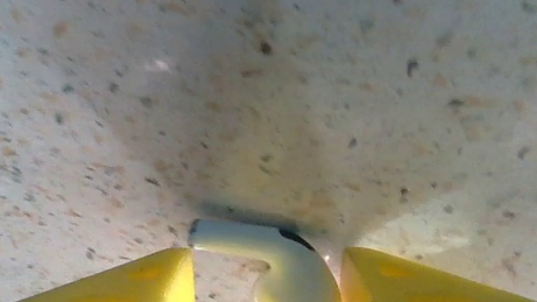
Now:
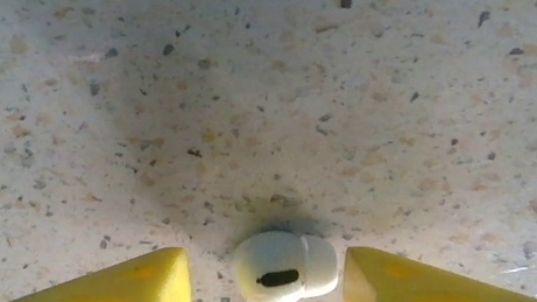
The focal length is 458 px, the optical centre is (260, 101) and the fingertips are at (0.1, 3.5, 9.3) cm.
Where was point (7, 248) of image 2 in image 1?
[13, 249]
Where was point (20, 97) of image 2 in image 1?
[3, 122]
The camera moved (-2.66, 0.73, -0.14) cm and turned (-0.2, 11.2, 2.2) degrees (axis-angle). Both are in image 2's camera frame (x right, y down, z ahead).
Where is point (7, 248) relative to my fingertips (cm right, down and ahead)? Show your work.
Same point in image 1: (13, 249)
Lens distortion: small
Without the rotation = (13, 249) rotated by (0.2, -11.2, -2.2) degrees = (-110, 280)
Shift in x = -110 − 7 = -117 px
Pixels from centre = -110 − 260 = -370 px
Depth = (focal length × move right − pixels from centre × move ahead) / shift = (458 × (-2.66) − (-370) × (-0.14)) / (-117) = (-1218.28 − 51.8) / (-117) = -1270.08 / (-117) = 10.9 cm
Right of the camera = (x − centre x) × depth / focal length = (7 − 260) × 10.9 / 458 = -6.0 cm
Down from the camera = (y − centre y) × depth / focal length = (248 − 101) × 10.9 / 458 = 3.5 cm
Offset = (right, down, depth) − fingertips = (-6.0, 3.5, 10.9) − (0.1, 3.5, 9.3) = (-6.1, 0.0, 1.6) cm
If I closed now, would that point be between the fingertips? no
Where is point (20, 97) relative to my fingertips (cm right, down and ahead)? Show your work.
Same point in image 1: (3, 122)
Lens distortion: small
Without the rotation = (3, 122) rotated by (0.2, -11.2, -2.2) degrees = (-130, 137)
Shift in x = -130 − 20 = -150 px
Pixels from centre = -130 − 260 = -390 px
Depth = (focal length × move right − pixels from centre × move ahead) / shift = (458 × (-2.66) − (-390) × (-0.14)) / (-150) = (-1218.28 − 54.6) / (-150) = -1272.88 / (-150) = 8.5 cm
Right of the camera = (x − centre x) × depth / focal length = (20 − 260) × 8.5 / 458 = -4.5 cm
Down from the camera = (y − centre y) × depth / focal length = (97 − 101) × 8.5 / 458 = -0.1 cm
Offset = (right, down, depth) − fingertips = (-4.5, -0.1, 8.5) − (0.1, 3.5, 9.3) = (-4.6, -3.6, -0.8) cm
If I closed now, would that point be between the fingertips? no
